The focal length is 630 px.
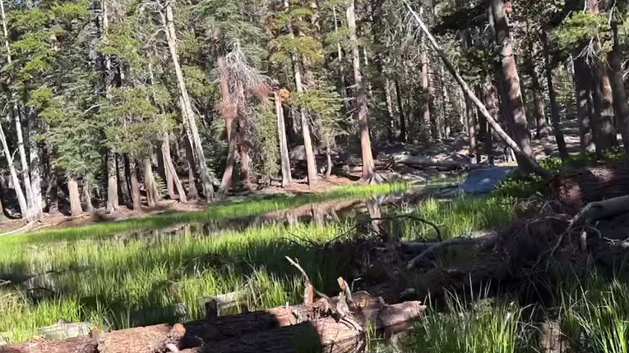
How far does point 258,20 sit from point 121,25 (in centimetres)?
705

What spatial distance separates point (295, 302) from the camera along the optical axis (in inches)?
291

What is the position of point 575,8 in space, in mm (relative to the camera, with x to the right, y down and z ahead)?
(6547, -4223, 14992)

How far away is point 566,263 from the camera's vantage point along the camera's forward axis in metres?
6.34

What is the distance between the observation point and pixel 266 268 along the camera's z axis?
886 centimetres

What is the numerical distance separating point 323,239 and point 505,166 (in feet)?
45.3

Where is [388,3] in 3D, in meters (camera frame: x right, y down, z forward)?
(4.19, -9.72, 34.85)

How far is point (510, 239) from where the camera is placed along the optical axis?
23.0 ft

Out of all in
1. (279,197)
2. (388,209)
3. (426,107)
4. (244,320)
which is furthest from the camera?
(426,107)

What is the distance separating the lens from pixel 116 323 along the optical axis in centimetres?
706

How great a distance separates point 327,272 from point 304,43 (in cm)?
2445

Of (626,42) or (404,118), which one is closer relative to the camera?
(626,42)

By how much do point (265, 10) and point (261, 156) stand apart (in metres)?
7.97

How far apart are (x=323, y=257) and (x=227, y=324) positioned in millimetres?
3092

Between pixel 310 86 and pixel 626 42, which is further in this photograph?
pixel 310 86

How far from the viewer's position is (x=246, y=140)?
3361cm

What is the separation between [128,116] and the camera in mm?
30915

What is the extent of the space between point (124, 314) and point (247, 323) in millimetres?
2109

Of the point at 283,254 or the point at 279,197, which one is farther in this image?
the point at 279,197

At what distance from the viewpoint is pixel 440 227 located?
404 inches

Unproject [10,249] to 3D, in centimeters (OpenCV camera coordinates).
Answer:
(-799, 196, 1778)

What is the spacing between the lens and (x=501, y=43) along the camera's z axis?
1512 cm

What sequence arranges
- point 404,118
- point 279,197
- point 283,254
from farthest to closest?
point 404,118
point 279,197
point 283,254
